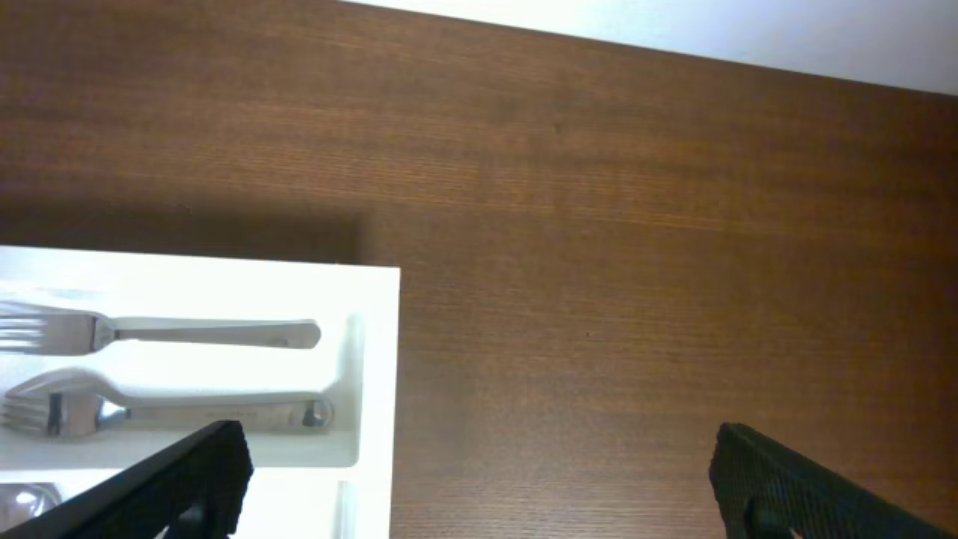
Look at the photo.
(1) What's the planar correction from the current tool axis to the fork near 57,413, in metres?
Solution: Move 0.25 m left and 0.13 m down.
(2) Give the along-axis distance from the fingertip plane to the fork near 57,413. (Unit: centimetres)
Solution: Roughly 15 cm.
